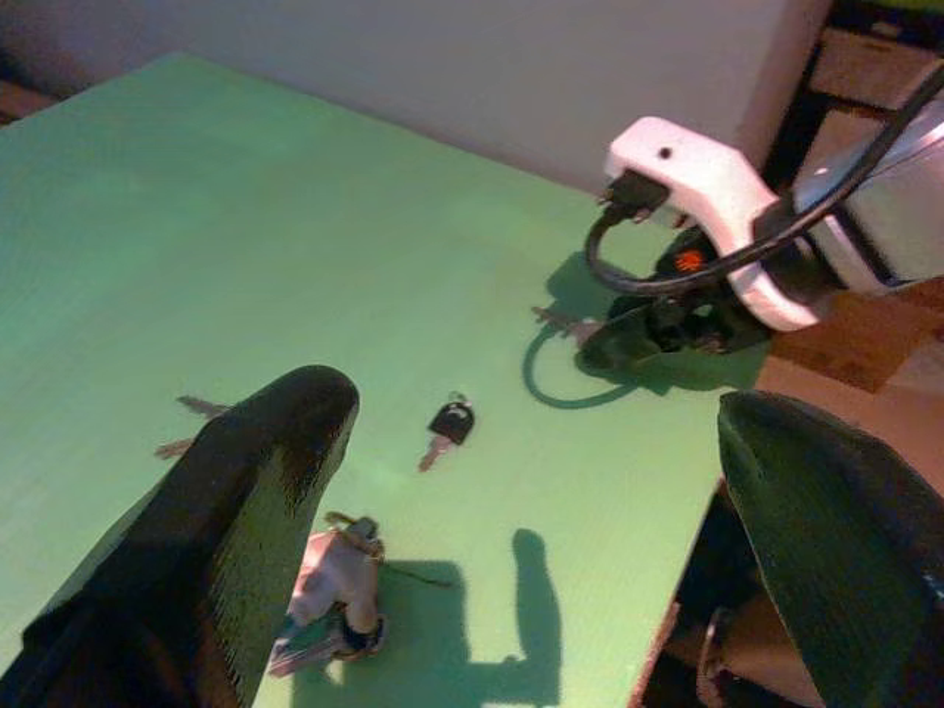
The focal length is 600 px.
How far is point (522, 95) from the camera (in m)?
0.425
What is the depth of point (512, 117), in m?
0.441
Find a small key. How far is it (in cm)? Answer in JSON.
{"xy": [453, 421], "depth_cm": 30.7}
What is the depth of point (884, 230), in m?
0.212
